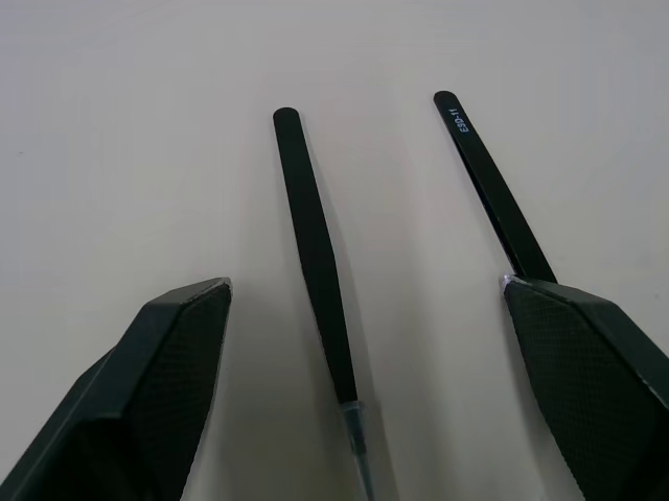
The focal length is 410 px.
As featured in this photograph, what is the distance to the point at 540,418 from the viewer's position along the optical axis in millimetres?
91

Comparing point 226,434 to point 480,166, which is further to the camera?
point 480,166

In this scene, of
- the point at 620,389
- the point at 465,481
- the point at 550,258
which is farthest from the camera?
the point at 550,258

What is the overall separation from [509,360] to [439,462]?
0.029 metres

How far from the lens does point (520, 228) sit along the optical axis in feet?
0.367

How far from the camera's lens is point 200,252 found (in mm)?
108

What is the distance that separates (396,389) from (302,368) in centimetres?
2.2

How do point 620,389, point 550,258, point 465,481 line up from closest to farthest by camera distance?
1. point 620,389
2. point 465,481
3. point 550,258

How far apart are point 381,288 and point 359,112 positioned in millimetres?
61

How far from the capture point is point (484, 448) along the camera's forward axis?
0.288 ft

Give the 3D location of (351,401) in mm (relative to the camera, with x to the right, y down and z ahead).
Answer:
(4, 33, 89)

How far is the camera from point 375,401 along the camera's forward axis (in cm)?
9.1

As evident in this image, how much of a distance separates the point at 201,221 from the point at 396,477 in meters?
0.079

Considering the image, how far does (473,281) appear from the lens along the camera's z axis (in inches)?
4.18

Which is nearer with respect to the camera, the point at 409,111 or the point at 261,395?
the point at 261,395

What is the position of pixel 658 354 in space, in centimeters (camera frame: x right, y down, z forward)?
(4.9, 1.6, 6.1)

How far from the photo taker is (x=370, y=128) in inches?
5.09

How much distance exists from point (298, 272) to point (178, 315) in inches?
1.59

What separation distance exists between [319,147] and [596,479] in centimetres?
10.3

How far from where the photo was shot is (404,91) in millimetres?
136

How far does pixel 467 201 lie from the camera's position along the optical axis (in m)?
0.118

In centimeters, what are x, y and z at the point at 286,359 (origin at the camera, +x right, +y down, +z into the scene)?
(-1.1, 2.6, 9.6)

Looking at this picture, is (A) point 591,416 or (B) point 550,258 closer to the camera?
(A) point 591,416
